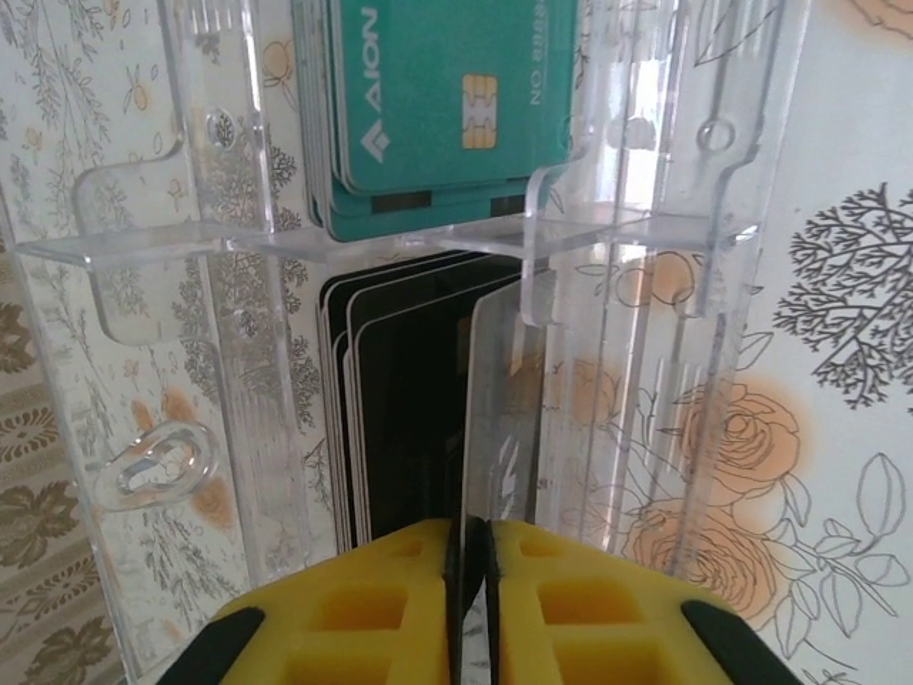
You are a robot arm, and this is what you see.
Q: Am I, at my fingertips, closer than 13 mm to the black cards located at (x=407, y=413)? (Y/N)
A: N
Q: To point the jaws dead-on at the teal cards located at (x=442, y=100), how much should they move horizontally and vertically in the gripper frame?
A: 0.5 cm left and 6.8 cm up
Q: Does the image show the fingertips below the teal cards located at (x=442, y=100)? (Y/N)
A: Y
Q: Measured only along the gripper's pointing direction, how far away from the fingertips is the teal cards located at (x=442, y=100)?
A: 2.1 cm
